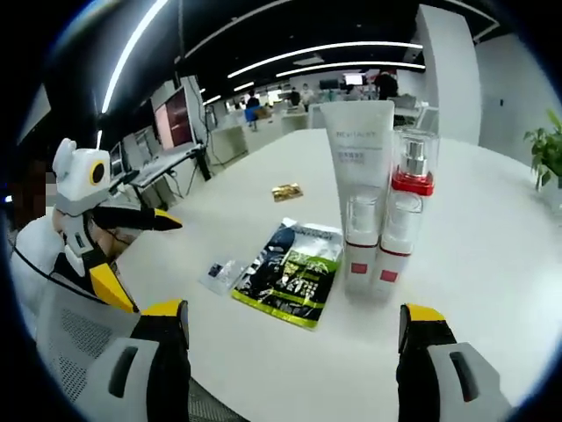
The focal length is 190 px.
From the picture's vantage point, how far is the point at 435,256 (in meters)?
0.198

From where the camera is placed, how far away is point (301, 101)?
12.920 ft

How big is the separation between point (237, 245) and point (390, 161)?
25.8cm

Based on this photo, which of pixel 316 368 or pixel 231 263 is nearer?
pixel 316 368

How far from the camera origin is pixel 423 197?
119 mm

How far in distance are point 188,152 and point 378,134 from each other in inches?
24.74

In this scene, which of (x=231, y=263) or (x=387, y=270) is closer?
(x=387, y=270)

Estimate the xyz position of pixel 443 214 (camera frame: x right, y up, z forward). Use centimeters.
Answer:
(27.8, 0.8, 25.7)

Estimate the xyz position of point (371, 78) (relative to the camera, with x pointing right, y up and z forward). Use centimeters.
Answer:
(184.4, 324.3, 310.0)

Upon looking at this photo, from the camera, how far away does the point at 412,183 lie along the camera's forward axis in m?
0.120

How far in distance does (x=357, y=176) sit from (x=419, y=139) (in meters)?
0.061

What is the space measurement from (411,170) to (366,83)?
467.7 cm

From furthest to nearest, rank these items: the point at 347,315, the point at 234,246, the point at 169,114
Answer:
the point at 169,114
the point at 234,246
the point at 347,315

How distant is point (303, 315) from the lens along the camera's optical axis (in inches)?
7.07

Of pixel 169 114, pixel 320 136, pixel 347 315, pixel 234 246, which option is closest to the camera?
pixel 347 315

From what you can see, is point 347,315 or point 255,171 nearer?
point 347,315

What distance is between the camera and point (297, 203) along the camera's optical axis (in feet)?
1.226

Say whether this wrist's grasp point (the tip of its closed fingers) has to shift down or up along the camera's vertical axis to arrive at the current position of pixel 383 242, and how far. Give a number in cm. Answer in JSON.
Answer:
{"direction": "up", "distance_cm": 3.7}

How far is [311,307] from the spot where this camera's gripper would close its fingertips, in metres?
0.071

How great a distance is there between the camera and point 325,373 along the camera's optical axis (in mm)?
125

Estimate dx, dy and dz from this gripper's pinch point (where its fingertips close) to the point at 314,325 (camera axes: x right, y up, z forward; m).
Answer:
(0.012, -0.054, 0.039)

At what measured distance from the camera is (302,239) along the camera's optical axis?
0.904 ft

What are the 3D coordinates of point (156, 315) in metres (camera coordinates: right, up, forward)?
(-0.069, -0.049, 0.066)

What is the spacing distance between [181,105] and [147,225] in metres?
0.552

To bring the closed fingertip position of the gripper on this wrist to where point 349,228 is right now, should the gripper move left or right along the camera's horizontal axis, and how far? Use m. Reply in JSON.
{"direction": "right", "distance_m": 0.034}

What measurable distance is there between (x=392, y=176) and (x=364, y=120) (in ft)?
0.161

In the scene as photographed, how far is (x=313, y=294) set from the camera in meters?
0.198
